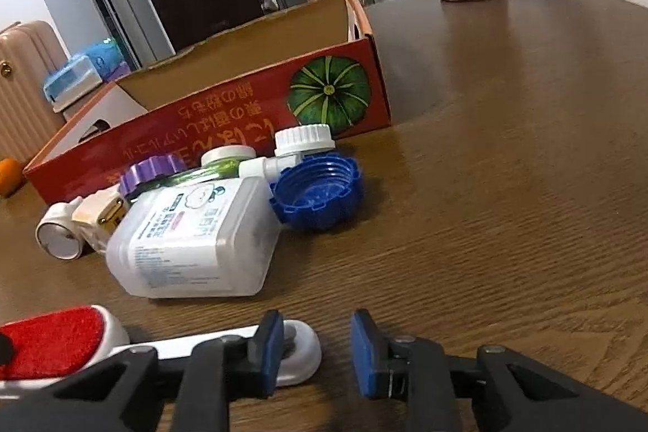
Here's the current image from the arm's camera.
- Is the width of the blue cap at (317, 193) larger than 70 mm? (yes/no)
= no
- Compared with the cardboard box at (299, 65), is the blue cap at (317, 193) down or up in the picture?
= down
